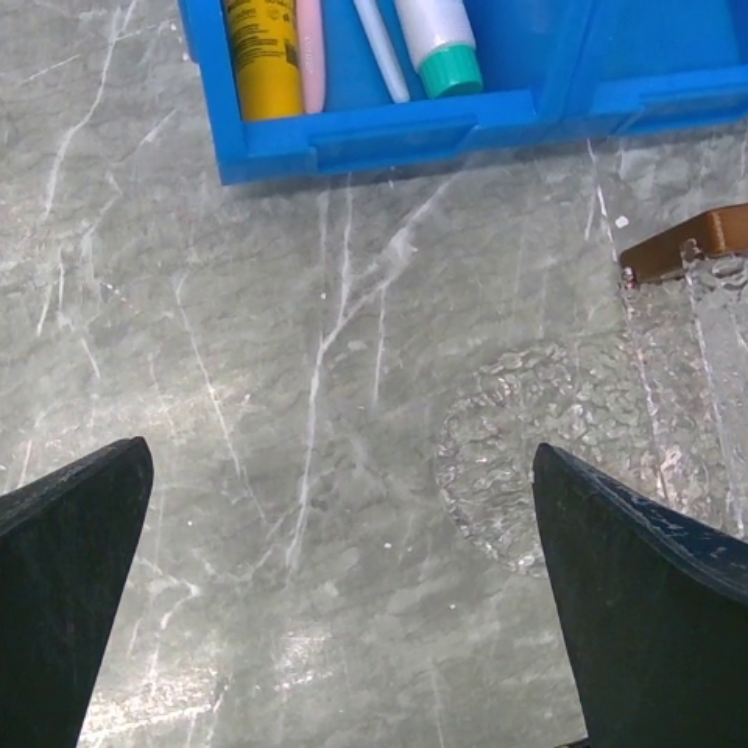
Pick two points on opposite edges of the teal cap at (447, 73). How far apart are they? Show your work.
True size ≈ 2.6 cm
Opposite edges: (423, 79), (477, 66)
Size in the image = √((477 − 423)² + (79 − 66)²) = 56 px
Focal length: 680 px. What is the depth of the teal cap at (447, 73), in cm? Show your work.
Distance = focal length × true size ÷ size in the image = 680 × 2.6 ÷ 56 = 31.6 cm
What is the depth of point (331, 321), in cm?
33.2
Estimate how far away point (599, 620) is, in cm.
10.6
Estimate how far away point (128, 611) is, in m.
0.311
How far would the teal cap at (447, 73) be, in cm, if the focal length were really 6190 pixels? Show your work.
Distance = focal length × true size ÷ size in the image = 6190 × 2.6 ÷ 56 = 287.4 cm
